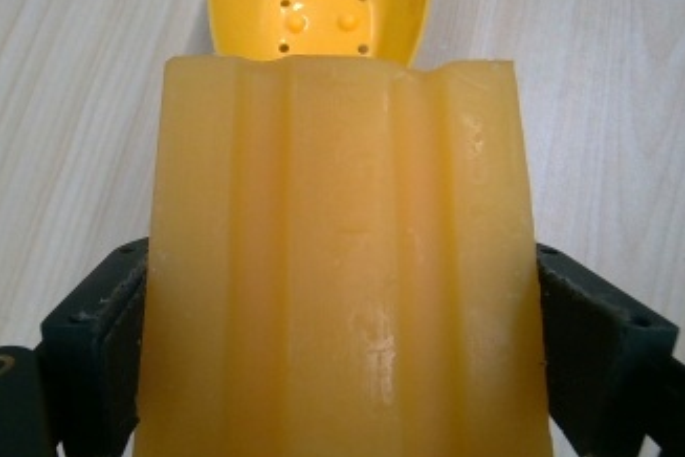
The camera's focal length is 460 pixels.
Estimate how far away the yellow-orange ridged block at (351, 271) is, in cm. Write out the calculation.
Physical span ≈ 6.6 cm
Opposite edges: (149, 271), (535, 271)
Apparent span = 535 - 149 = 386 px
Depth = focal length × physical span / apparent span = 460 × 6.6 / 386 = 7.9 cm
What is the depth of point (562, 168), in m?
0.190
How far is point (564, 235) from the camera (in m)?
0.185
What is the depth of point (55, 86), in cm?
22.1
